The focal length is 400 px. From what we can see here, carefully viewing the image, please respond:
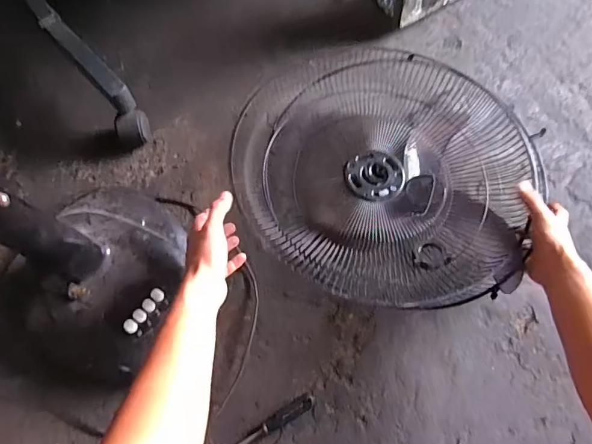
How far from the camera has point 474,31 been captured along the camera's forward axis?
0.830m

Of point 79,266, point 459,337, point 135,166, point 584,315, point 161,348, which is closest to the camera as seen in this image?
point 161,348

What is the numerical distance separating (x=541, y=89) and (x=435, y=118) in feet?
0.866

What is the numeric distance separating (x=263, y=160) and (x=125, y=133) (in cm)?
24.8

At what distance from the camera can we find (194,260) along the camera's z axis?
0.440 meters

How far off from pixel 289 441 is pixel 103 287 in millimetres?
345

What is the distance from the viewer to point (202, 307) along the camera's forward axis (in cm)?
41.3

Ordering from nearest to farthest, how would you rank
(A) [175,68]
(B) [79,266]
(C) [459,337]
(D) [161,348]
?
(D) [161,348], (B) [79,266], (C) [459,337], (A) [175,68]

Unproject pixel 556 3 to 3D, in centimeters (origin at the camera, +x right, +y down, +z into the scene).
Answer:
(57.9, -48.5, 88.9)

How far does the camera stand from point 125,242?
0.589m

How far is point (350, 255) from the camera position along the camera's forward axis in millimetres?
578

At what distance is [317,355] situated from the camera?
0.600 m

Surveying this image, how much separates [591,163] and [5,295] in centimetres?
99.4

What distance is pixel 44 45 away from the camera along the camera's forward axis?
730 millimetres

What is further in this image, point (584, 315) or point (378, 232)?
point (378, 232)

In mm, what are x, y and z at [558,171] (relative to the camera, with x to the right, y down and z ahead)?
(472, -91, 721)

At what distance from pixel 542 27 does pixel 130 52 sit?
2.824 ft

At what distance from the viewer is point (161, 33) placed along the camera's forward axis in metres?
0.821

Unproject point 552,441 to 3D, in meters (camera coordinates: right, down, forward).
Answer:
(0.367, 0.313, 0.571)

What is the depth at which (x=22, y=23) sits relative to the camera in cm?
69.6

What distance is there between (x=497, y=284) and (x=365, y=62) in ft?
1.403

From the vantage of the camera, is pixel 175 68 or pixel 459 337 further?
pixel 175 68
